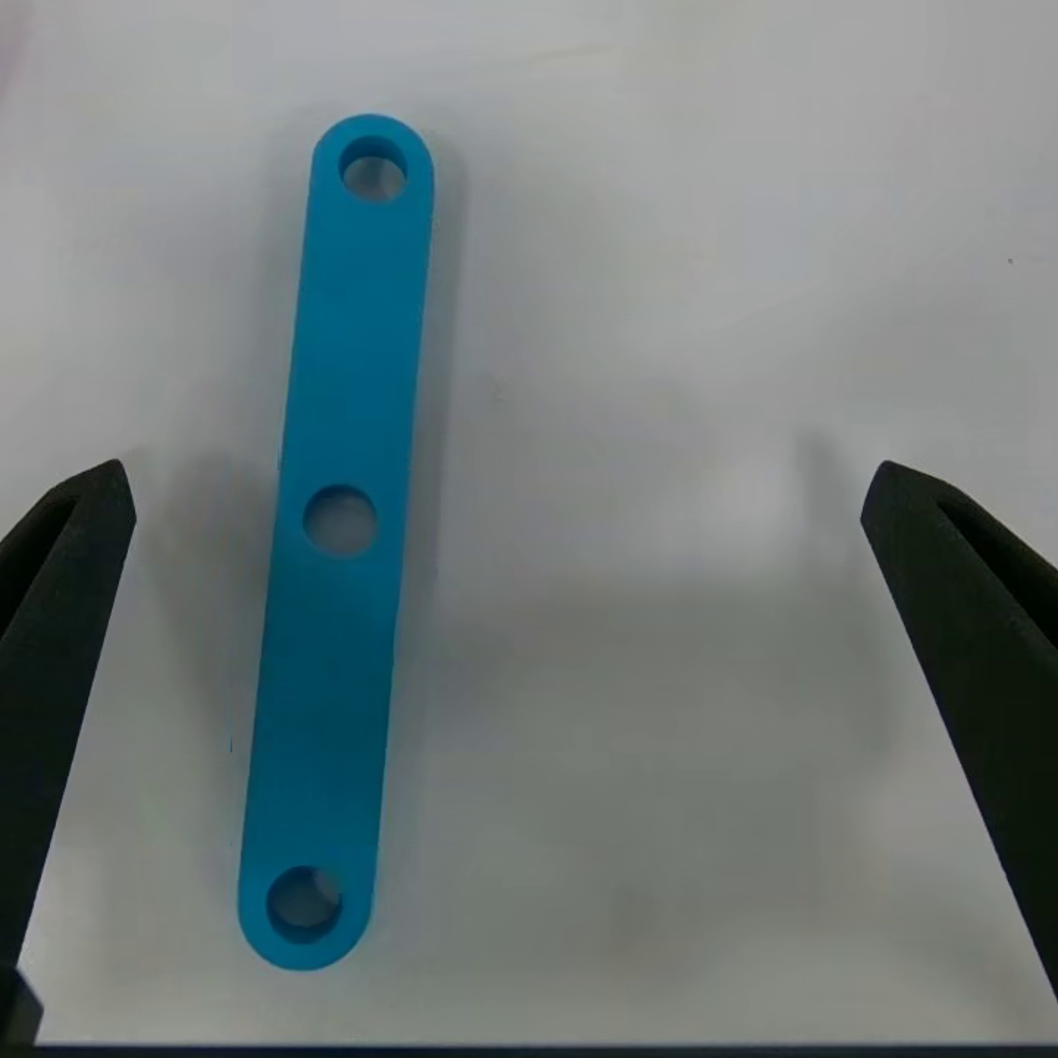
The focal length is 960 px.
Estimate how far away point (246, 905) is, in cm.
12.5
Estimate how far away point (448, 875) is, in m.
0.138
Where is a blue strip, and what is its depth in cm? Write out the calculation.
Position in the image: (325, 678)
Endpoints: (298, 969), (382, 117)
Apparent size = √((382 − 298)² + (969 − 117)²) = 856 px
Real size ≈ 11.9 cm
Distance from the camera = focal length × real size / apparent size = 960 × 11.9 / 856 = 13.3 cm
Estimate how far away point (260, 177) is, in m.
0.149
